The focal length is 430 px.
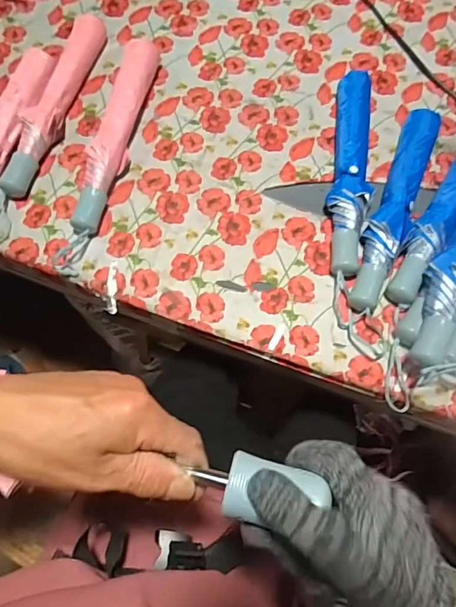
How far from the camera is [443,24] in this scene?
0.780 meters

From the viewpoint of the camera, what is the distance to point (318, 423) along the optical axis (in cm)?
76.6

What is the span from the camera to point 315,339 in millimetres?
573

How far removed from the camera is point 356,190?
60.4cm

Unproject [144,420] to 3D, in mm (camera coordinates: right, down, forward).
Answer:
(-47, 66, 240)

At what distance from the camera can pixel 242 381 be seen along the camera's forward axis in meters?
1.267

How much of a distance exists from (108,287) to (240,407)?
2.543 ft

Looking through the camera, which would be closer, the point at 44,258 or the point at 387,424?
the point at 44,258

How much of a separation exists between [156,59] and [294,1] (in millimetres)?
300

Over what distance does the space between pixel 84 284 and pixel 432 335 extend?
46.0cm

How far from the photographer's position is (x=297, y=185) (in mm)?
661

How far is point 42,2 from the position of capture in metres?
0.816

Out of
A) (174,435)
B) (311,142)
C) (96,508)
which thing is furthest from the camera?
(311,142)

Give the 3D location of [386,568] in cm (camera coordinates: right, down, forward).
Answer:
(8.0, 13.3, 21.5)

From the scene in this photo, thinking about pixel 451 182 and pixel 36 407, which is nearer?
pixel 36 407

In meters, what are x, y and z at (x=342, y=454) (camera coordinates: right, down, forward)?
(0.066, 0.087, 0.246)

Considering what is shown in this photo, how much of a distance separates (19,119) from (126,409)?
0.613m

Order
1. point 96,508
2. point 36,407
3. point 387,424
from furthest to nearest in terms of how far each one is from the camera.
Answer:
point 387,424
point 96,508
point 36,407

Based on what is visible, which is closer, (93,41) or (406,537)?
(406,537)

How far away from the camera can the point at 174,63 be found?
750mm

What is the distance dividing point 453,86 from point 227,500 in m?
0.795

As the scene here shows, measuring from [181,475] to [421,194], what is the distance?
0.575 m

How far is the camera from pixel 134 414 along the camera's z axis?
0.777 ft
